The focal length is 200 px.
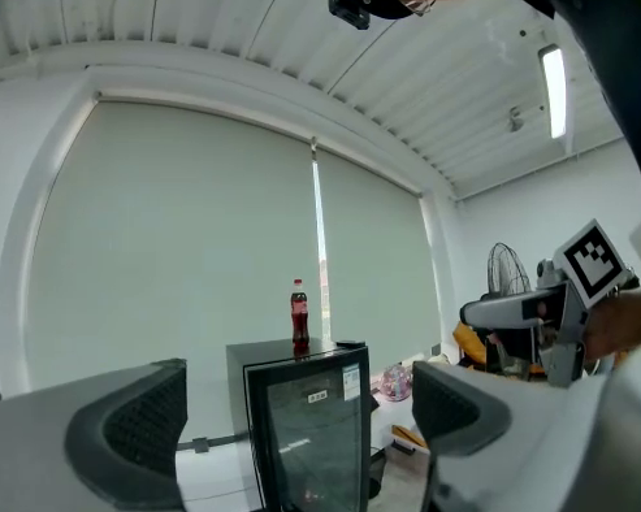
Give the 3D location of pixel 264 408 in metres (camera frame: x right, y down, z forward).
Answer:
(-0.122, 0.342, 0.353)

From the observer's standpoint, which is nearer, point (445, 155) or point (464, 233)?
point (445, 155)

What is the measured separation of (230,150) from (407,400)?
2156 mm

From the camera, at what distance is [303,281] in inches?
46.63

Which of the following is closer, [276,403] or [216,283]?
[276,403]

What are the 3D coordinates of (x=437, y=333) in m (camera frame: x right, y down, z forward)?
(1.384, 0.878, 2.020)

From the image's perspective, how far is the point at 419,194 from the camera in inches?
97.84

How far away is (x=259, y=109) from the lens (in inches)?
47.27

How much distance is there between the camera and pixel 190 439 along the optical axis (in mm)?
601

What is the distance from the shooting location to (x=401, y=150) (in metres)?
1.946

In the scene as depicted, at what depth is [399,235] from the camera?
1.940 meters

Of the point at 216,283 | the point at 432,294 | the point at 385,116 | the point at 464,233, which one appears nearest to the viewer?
the point at 216,283

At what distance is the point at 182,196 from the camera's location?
2.917 ft

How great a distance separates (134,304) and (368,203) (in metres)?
1.821

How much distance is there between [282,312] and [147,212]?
89.8 centimetres

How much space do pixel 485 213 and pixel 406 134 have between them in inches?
71.91

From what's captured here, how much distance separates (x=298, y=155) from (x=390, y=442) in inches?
84.34

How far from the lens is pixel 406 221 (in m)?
2.105

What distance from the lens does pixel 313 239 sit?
1.308 meters

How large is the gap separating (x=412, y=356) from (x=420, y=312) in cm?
45.9

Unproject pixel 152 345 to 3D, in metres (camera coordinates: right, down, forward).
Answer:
(-0.754, 0.390, 0.650)

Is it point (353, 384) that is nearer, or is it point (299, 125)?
point (353, 384)

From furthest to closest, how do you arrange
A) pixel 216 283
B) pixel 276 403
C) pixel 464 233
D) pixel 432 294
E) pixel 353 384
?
pixel 464 233 → pixel 432 294 → pixel 216 283 → pixel 353 384 → pixel 276 403
